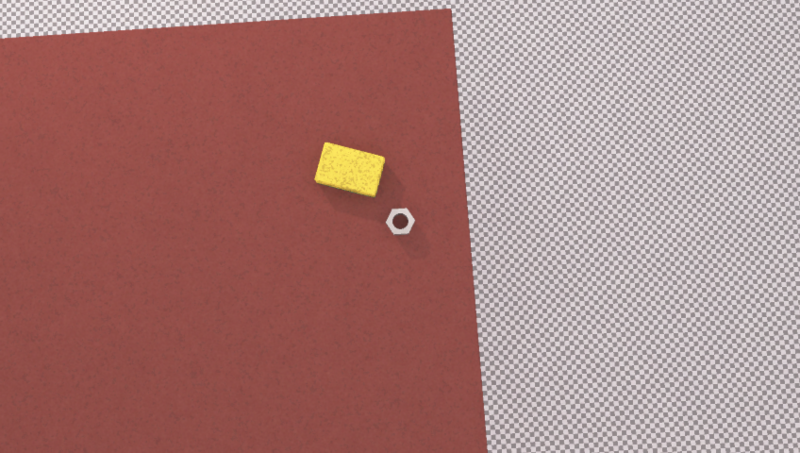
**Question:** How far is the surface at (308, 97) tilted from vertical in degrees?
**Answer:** 90

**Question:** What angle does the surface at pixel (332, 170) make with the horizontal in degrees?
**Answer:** 0

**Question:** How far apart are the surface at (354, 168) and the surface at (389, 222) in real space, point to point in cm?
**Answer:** 9.8

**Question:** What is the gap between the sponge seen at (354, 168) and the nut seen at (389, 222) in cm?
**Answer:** 3.4

